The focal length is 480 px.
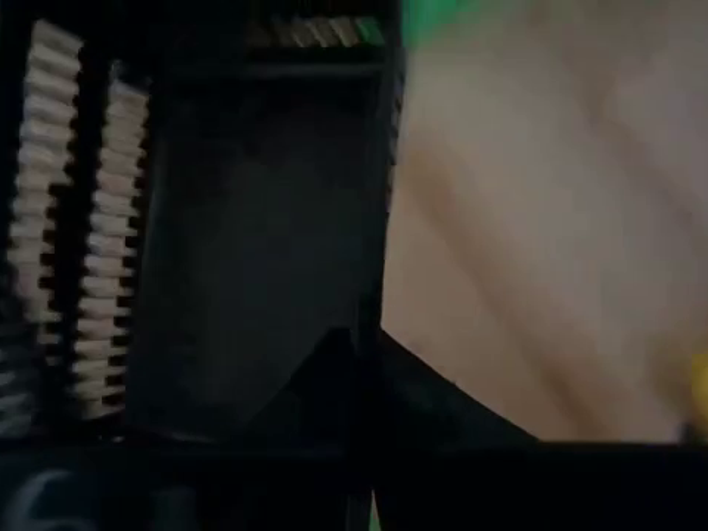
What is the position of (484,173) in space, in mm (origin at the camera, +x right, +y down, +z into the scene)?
(94, -67, 356)

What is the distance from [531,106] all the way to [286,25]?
0.244 m

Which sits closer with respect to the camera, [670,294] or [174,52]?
[174,52]

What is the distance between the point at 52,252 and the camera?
0.146 m

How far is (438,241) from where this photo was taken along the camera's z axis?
14.40 inches

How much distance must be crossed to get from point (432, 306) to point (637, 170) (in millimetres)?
165

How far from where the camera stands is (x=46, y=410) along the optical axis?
145 mm

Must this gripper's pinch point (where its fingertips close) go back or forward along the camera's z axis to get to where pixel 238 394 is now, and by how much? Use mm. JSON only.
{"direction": "forward", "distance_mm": 56}

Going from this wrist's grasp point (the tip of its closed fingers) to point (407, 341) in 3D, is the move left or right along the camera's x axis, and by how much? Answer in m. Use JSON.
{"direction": "right", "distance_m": 0.039}

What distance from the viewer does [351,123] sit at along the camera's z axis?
6.21 inches

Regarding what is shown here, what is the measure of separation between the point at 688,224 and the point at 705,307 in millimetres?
55

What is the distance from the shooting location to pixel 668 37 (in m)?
0.327

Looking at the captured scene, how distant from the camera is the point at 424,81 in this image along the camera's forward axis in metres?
0.364

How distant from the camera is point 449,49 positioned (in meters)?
0.359

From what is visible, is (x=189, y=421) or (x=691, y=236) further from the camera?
(x=691, y=236)

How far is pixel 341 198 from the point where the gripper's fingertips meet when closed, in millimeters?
64

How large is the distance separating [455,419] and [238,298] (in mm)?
115

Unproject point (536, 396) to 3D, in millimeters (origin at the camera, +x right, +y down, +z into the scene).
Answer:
(130, 94, 353)

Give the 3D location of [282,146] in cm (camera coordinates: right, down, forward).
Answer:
(-2.5, -4.1, 16.3)

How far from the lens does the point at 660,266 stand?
1.091 feet

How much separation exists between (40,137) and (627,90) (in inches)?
13.72

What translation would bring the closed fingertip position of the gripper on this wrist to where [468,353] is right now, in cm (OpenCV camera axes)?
(8.3, 4.5, 25.4)

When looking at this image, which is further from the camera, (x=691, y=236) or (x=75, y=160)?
(x=691, y=236)

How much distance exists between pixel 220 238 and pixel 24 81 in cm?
7.5

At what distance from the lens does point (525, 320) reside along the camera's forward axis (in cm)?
35.3
